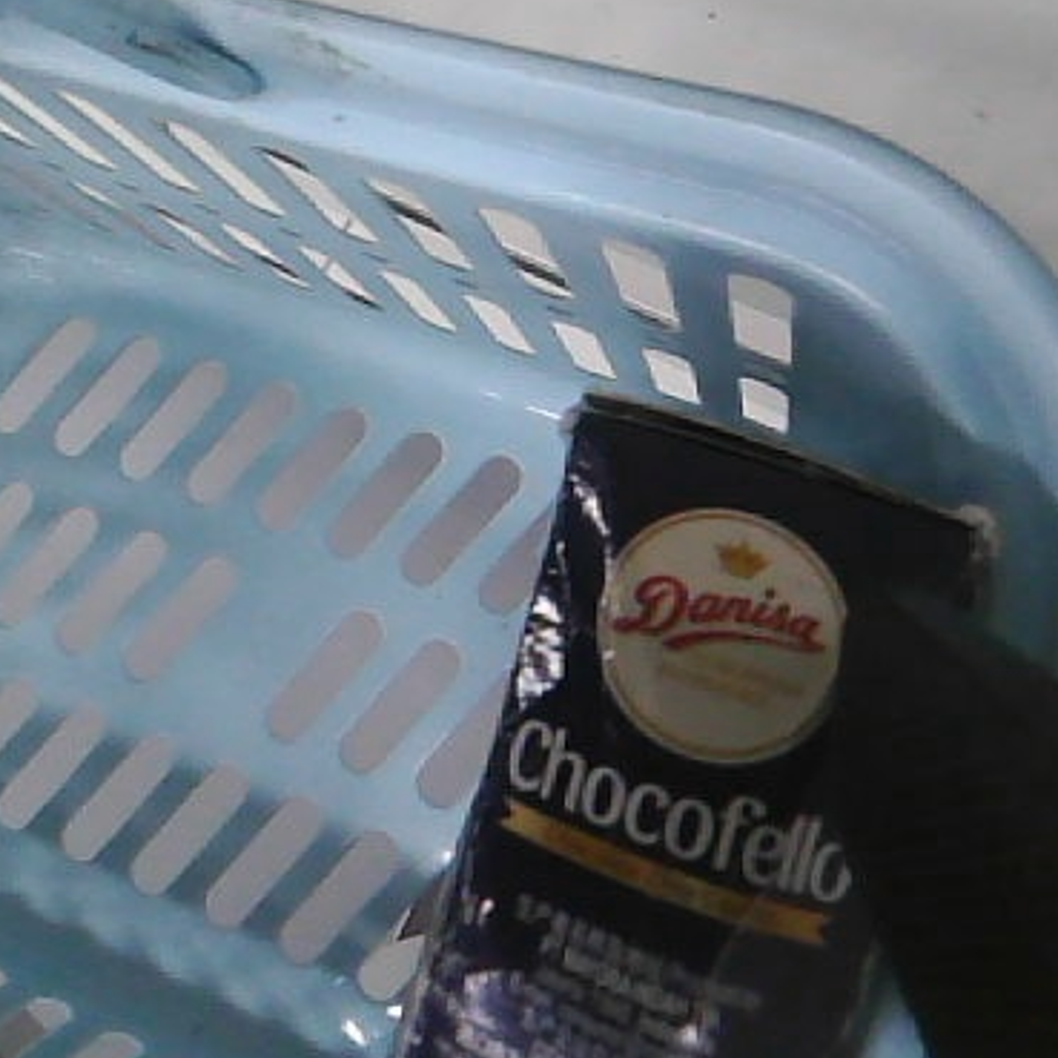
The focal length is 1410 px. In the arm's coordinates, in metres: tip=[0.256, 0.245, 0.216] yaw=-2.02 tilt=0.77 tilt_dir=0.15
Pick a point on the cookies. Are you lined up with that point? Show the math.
Cookies: at (706, 821)
Going straight down, the gripper lands at: (577, 702)
Error right in the picture ≈ 0.013 m
Error up in the picture ≈ -0.013 m
Picture right, in the arm's axes = (cos(yaw), sin(yaw)) = (cos(-2.02), sin(-2.02)) = (-0.434, -0.901)
Picture up, in the arm's axes = (-sin(yaw), cos(yaw)) = (0.901, -0.434)
Move = error right × picture right + error up × picture up = 0.013 × (-0.434, -0.901) + (-0.013) × (0.901, -0.434) = (-0.017, -0.006) m
Goal = tip + move = (0.256, 0.245) + (-0.017, -0.006) = (0.239, 0.239) m
Distance to move = √((-0.017)² + (-0.006)²) = 0.018 m
Lined up (within 0.02 m)? 0.018 < 0.02, so yes
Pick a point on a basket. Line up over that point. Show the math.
Basket: at (187, 506)
Going straight down, the gripper lands at: (577, 702)
Error right in the picture ≈ -0.150 m
Error up in the picture ≈ 0.046 m
Picture right, in the arm's axes = (cos(yaw), sin(yaw)) = (cos(-2.02), sin(-2.02)) = (-0.434, -0.901)
Picture up, in the arm's axes = (-sin(yaw), cos(yaw)) = (0.901, -0.434)
Move = error right × picture right + error up × picture up = -0.150 × (-0.434, -0.901) + 0.046 × (0.901, -0.434) = (0.107, 0.115) m
Goal = tip + move = (0.256, 0.245) + (0.107, 0.115) = (0.363, 0.360) m
Distance to move = √(0.107² + 0.115²) = 0.157 m
Lined up to begin with (within 0.02 m)? 0.157 ≥ 0.02, so no
